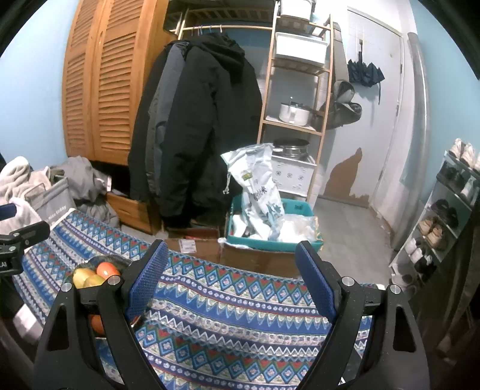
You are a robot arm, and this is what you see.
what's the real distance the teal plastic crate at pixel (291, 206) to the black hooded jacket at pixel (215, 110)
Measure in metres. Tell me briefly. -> Estimated: 0.528 m.
